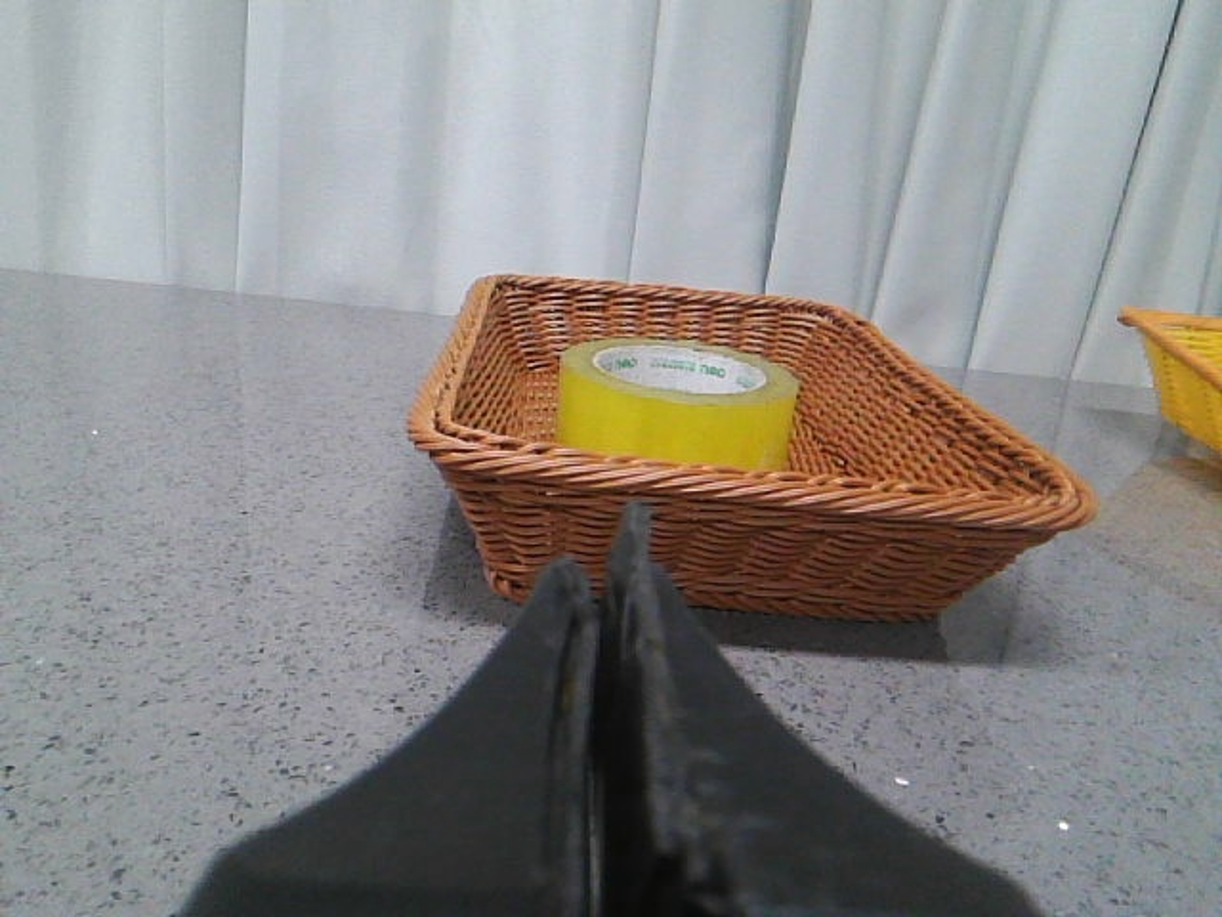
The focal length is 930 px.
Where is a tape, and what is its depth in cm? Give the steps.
Location: (697, 402)
Edge pixels: (559, 388), (793, 412)
Size in the image = sqrt((793 - 559)^2 + (412 - 388)^2) = 235 px
Real size: about 10.5 cm
Depth = focal length * real size / size in the image = 930 * 10.5 / 235 = 41.6 cm
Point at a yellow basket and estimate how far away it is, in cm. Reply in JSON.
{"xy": [1180, 342], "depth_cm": 60.5}
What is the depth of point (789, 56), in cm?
73.8
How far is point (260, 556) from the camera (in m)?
0.354
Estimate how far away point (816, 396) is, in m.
0.567
